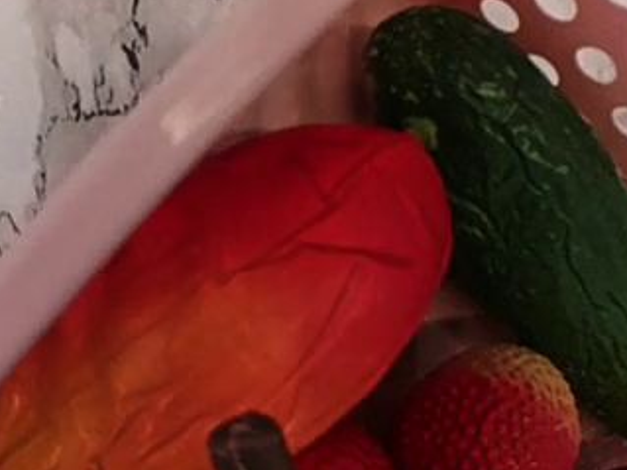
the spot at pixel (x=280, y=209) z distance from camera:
8.1 centimeters
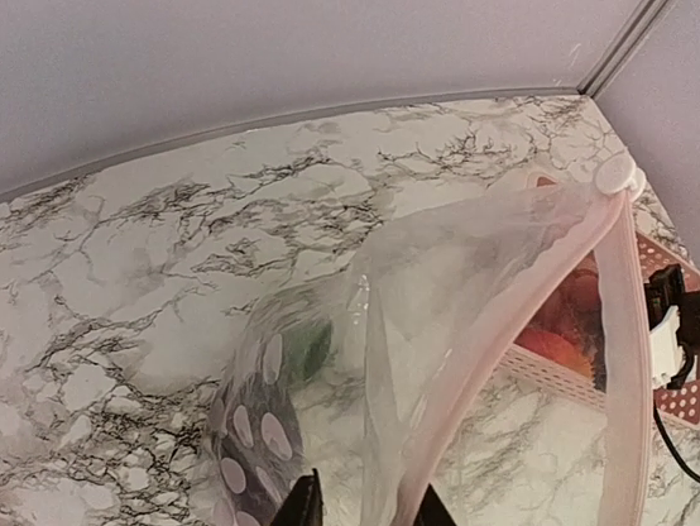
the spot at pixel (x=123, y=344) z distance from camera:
36.1 centimeters
